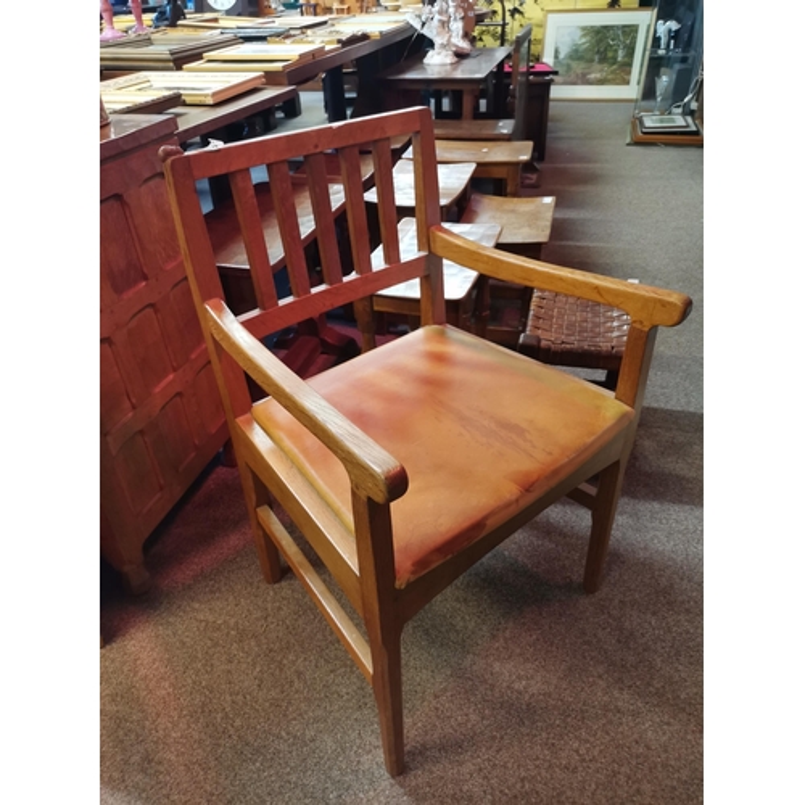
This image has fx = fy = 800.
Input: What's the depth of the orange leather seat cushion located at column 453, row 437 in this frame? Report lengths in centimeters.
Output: 138.5 centimeters
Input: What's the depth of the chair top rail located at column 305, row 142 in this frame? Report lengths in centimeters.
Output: 139.8 centimeters
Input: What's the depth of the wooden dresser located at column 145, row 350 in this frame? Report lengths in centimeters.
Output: 168.0 centimeters
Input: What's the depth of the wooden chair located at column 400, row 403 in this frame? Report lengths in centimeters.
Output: 147.1 centimeters
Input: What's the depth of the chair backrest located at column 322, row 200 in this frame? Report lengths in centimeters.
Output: 148.1 centimeters
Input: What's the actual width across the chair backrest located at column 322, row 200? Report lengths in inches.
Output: 19.0 inches
